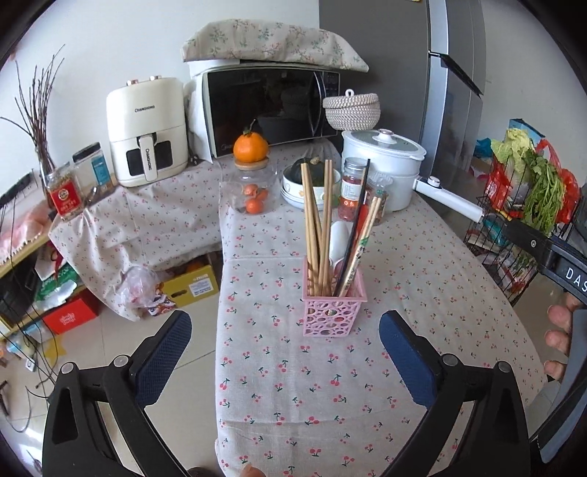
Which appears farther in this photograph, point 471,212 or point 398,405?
point 471,212

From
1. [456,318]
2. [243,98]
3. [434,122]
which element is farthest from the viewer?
[434,122]

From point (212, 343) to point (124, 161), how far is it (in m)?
0.58

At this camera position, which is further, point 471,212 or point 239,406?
point 471,212

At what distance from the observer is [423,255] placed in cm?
44.5

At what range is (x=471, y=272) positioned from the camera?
39.4cm

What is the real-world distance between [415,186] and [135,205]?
756 mm

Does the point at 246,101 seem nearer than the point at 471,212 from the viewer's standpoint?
No

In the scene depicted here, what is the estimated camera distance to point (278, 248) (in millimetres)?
463

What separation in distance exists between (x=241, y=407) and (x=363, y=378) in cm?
16.9

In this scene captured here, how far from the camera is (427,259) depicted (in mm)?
434

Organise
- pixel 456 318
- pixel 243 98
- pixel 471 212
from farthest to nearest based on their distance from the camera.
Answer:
pixel 243 98, pixel 471 212, pixel 456 318

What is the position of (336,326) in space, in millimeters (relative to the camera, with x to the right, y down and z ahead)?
(69, 110, 297)

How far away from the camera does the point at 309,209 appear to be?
11.00 inches

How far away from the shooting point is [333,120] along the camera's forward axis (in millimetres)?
559

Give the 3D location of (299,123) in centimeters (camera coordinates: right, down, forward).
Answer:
(4.1, -39.5, 63.9)

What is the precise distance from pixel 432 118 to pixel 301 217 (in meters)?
0.58

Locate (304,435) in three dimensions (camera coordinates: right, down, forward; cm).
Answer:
(2.2, 22.8, 20.3)

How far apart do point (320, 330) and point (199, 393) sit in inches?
18.06

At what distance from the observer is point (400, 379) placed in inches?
9.88

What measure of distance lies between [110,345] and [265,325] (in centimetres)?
66.4

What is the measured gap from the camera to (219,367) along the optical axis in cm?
27.9

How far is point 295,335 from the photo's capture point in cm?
32.1
